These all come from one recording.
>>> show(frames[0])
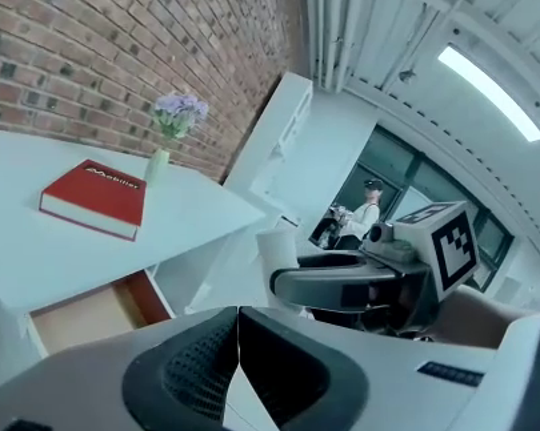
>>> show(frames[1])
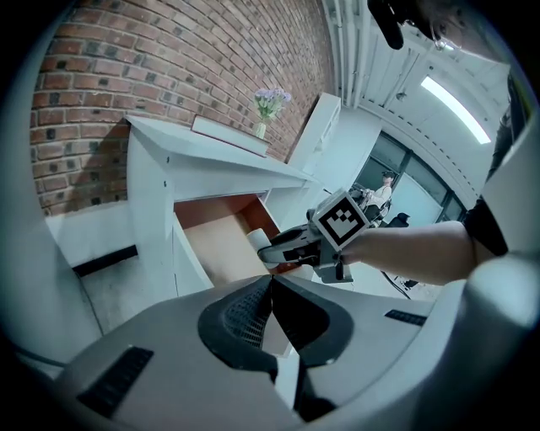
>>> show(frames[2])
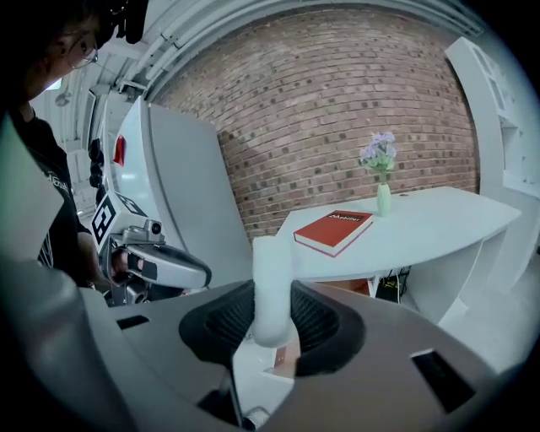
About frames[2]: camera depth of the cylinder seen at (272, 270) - 0.3 feet
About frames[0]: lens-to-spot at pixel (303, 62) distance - 7.3 feet
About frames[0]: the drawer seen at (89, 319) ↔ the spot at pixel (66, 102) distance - 2.3 feet
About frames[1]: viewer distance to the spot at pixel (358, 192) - 9.2 feet
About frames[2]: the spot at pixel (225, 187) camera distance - 2.9 feet
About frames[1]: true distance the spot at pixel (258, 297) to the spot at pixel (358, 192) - 11.6 feet
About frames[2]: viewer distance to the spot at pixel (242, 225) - 3.4 feet
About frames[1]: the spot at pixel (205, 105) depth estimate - 1.8 feet
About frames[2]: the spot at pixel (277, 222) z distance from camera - 3.3 feet
